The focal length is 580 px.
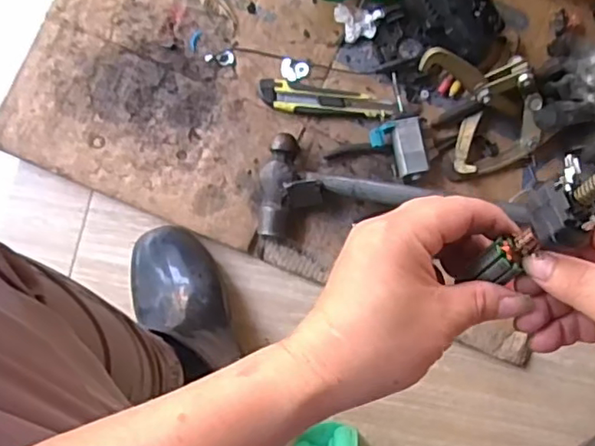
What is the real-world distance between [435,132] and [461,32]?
0.121 m

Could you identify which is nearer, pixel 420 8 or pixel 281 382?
pixel 281 382

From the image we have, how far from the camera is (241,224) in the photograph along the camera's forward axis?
2.384 feet

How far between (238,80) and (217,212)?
0.165 metres

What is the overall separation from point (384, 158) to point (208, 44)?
25.5cm

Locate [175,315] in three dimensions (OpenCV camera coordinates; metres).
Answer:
(-0.125, 0.101, 0.666)

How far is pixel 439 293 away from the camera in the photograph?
28.1 cm

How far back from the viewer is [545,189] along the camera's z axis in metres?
0.261

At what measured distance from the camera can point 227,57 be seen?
2.484ft

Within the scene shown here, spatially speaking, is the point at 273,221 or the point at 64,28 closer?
the point at 273,221

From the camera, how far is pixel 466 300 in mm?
286

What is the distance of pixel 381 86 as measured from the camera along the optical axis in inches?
28.88

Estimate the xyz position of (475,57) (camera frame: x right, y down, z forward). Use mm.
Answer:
(218, -202, 692)

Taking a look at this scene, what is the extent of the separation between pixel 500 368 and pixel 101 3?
2.154ft

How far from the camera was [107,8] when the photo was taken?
0.780 metres

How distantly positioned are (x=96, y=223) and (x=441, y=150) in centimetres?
42.2

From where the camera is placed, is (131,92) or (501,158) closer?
(501,158)

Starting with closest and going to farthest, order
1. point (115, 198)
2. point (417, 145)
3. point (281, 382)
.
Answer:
1. point (281, 382)
2. point (417, 145)
3. point (115, 198)

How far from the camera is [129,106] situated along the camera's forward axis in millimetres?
765

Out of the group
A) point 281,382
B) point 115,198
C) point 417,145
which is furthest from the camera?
point 115,198

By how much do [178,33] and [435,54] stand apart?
327 millimetres

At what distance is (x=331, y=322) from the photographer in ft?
0.897

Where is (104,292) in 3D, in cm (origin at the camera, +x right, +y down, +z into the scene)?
(-21.6, 8.3, 73.7)
